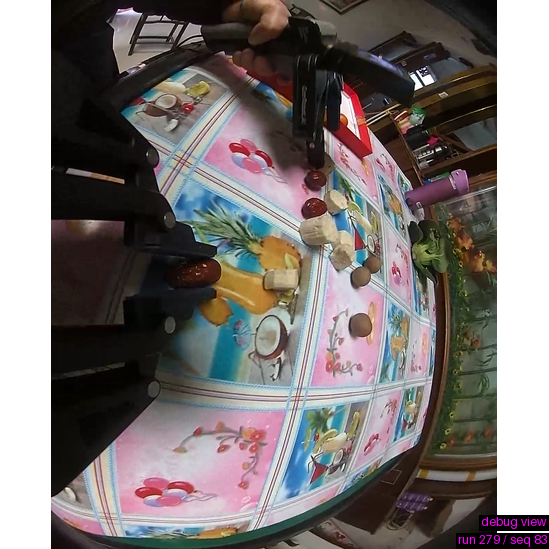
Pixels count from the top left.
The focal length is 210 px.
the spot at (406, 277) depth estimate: 0.340 meters
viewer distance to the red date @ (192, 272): 0.104 meters
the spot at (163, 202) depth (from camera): 0.068 meters
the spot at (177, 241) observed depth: 0.080 meters
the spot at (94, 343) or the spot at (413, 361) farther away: the spot at (413, 361)
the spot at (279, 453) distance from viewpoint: 0.130 meters
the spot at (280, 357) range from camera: 0.149 meters
